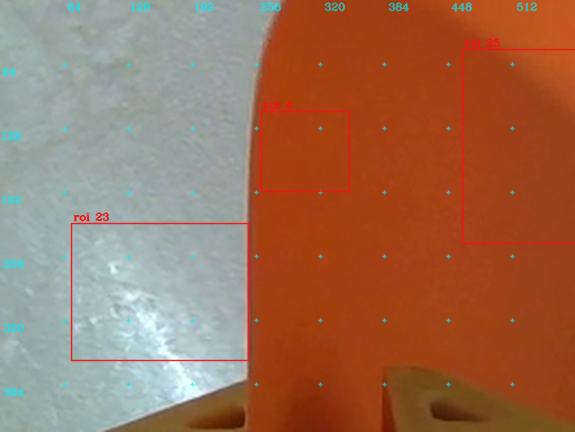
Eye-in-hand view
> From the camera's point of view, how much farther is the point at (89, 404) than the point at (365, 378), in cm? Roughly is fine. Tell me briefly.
Just about 2 centimeters.
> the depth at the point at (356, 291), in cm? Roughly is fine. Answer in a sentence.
It's about 13 centimeters away.
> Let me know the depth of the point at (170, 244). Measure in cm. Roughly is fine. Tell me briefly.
About 15 centimeters.
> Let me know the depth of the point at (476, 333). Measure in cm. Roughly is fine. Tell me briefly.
Looks like 12 centimeters.
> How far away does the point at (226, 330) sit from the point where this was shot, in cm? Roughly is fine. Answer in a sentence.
The camera is 14 centimeters from the point at (226, 330).
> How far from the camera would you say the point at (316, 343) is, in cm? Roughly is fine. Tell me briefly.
Maybe 13 centimeters.
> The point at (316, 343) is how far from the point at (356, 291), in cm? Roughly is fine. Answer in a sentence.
I'd say 1 centimeter.
